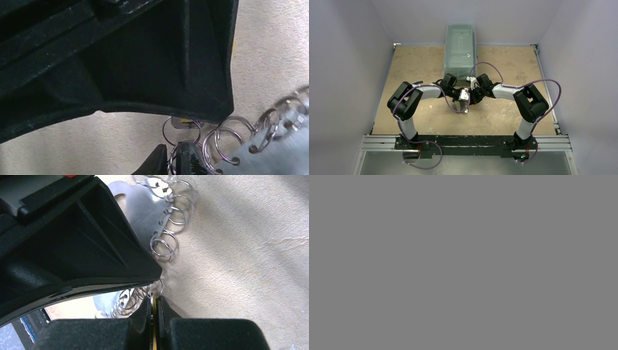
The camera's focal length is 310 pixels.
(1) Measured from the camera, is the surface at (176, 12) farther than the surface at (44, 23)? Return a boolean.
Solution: True
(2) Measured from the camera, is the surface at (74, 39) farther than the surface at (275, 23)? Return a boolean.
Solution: False
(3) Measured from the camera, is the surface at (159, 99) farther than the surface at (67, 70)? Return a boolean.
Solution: True
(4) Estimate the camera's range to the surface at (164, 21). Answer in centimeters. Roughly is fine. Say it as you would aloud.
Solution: Ten centimetres
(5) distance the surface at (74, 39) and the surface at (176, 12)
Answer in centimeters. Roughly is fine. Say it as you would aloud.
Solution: Four centimetres
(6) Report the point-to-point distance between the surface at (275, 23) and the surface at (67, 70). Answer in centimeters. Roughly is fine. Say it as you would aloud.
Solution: Twelve centimetres
